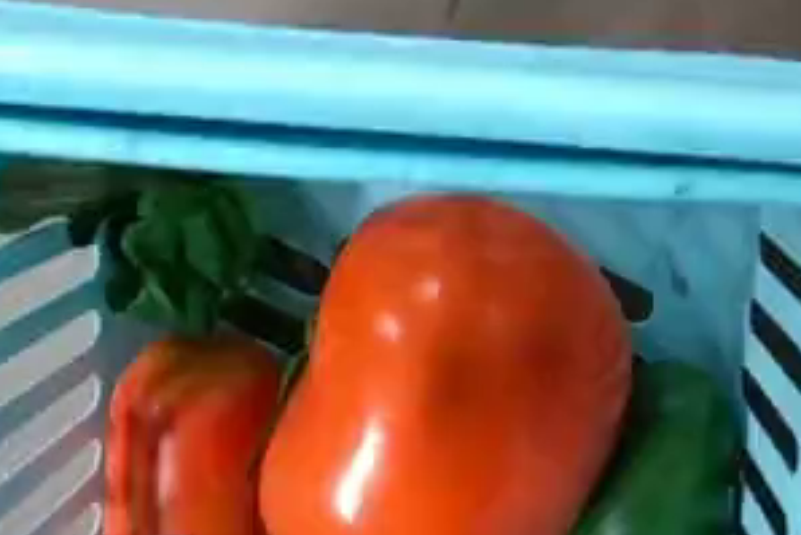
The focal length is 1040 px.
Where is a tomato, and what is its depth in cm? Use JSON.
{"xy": [452, 418], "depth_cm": 19.4}
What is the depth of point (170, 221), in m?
0.236
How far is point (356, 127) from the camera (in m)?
0.108
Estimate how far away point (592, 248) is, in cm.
26.4
